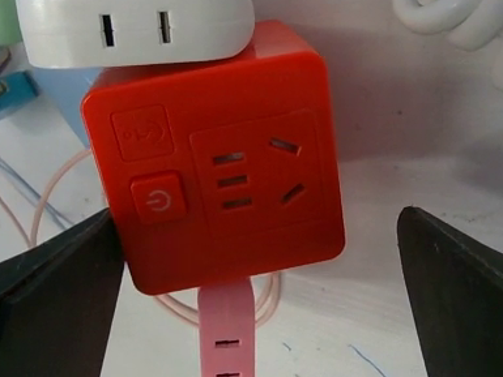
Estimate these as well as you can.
left or right: which way does the white plug at x=133, y=20 go to reach the red cube socket?
(a) left
(b) right

(b)

When the pink plug at x=227, y=352 is moved to the white plug at x=133, y=20, is the motion up or down in the image?
(a) up
(b) down

(a)

Is the claw hovering to the left of the pink plug at x=227, y=352?
(a) No
(b) Yes

(a)

What vertical direction in the picture is the red cube socket from the white plug at x=133, y=20, up or down?
(a) up
(b) down

(b)

